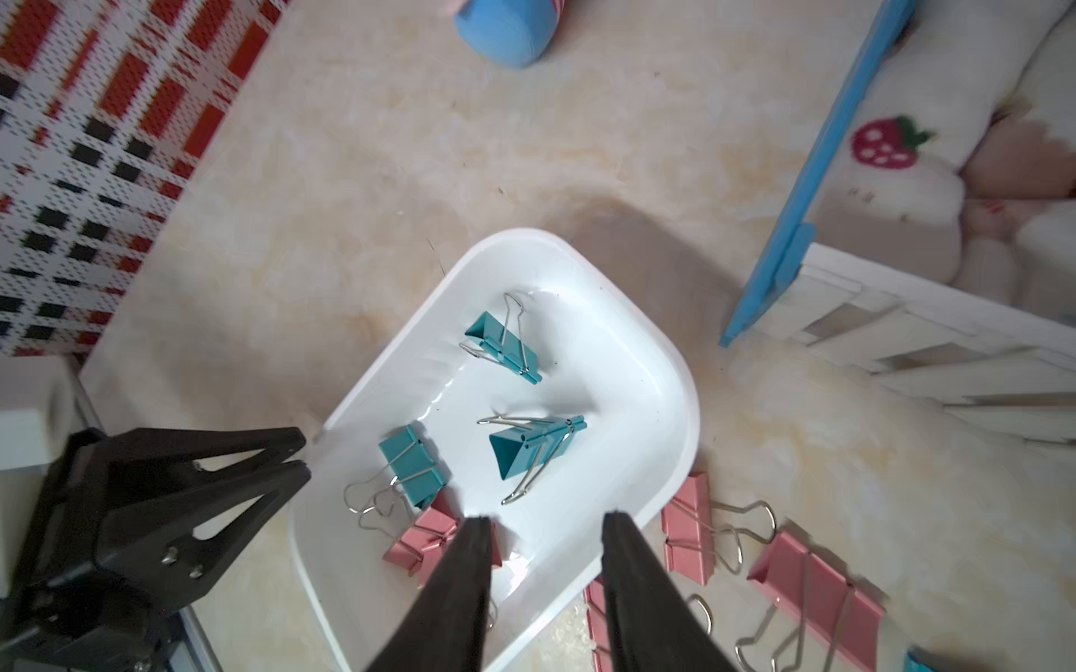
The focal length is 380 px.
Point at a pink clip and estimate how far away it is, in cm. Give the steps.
Pixel: (689, 544)
Edge pixels: (664, 531), (705, 528)
Span in the image = sqrt((705 - 664)^2 + (531 - 528)^2) = 41 px
Actual span ≈ 2.4 cm
Depth = focal length * actual span / span in the image = 380 * 2.4 / 41 = 22.2 cm
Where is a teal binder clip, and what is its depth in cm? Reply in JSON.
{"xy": [502, 348], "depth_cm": 23.9}
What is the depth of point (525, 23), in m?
0.267
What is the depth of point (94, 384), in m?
0.472
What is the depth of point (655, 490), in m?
0.179
